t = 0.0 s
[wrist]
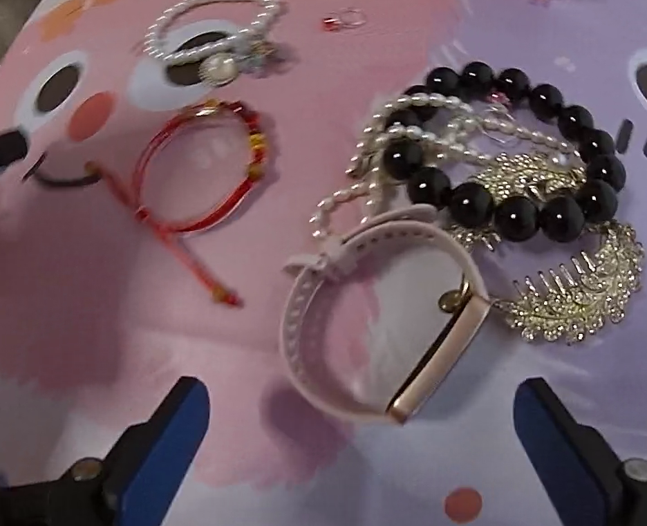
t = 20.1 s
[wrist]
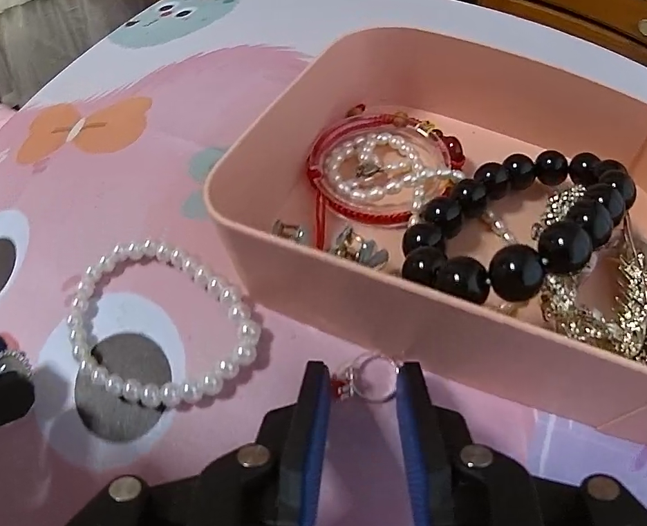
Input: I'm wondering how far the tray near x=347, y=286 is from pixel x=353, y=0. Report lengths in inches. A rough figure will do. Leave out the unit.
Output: 11
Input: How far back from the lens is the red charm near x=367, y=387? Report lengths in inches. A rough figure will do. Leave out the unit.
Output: 5
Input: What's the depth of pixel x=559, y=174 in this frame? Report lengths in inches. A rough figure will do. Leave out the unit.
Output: 6
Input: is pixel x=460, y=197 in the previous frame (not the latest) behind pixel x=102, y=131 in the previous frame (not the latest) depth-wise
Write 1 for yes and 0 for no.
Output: 0
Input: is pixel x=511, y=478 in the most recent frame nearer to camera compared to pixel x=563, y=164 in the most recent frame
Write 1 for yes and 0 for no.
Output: 1
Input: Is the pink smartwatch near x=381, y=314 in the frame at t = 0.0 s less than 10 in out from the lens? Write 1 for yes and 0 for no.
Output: 1
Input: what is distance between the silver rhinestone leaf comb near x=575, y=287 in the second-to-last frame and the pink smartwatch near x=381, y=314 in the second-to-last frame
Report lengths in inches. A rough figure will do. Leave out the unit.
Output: 3
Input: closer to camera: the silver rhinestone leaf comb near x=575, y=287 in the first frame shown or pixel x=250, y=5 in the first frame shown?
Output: silver rhinestone leaf comb near x=575, y=287 in the first frame shown
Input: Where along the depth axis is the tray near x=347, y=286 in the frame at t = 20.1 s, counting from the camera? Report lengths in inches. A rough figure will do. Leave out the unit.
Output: 4
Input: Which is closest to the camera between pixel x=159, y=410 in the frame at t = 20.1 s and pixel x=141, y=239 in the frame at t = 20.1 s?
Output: pixel x=159, y=410 in the frame at t = 20.1 s
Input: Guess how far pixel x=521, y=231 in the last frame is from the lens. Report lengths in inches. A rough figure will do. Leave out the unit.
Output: 6
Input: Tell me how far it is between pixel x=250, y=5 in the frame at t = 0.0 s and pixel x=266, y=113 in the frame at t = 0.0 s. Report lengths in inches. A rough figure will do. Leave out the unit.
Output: 3
